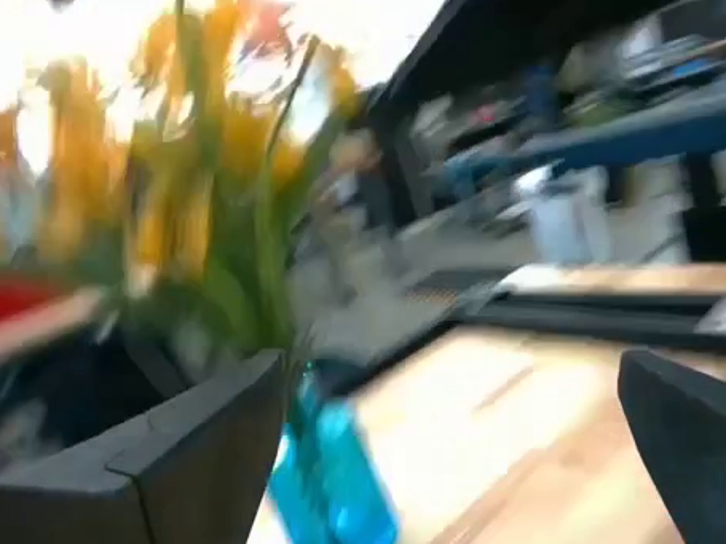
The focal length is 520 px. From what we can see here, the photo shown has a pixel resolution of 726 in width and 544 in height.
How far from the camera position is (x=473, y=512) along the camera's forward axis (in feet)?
0.98

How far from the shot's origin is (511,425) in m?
0.37

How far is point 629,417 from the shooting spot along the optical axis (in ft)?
0.32

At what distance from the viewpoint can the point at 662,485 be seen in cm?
8.7

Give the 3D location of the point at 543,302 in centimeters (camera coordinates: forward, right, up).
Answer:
(54.4, 19.5, -3.3)

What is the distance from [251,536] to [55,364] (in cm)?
218.3

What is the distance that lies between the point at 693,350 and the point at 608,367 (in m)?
0.06

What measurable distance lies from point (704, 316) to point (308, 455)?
0.34 m

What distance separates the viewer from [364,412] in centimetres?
46.5

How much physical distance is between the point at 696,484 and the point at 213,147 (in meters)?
0.16

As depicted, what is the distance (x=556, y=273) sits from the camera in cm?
62.8

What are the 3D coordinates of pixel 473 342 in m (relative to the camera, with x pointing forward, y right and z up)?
(0.532, 0.116, -0.073)

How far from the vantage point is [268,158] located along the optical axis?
185 mm

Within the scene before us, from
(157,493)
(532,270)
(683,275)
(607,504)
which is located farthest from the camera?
(532,270)

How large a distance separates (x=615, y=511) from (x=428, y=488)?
0.12 meters

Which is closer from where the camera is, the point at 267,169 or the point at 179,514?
the point at 179,514

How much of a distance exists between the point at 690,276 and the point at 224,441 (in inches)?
21.47

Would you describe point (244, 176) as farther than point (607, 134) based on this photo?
No

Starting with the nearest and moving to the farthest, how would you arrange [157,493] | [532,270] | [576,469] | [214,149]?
1. [157,493]
2. [214,149]
3. [576,469]
4. [532,270]

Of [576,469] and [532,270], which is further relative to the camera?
[532,270]

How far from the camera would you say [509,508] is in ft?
0.96

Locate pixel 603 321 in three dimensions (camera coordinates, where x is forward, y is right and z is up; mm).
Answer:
(454, 221, -45)

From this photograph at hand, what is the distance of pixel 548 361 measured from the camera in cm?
44.3
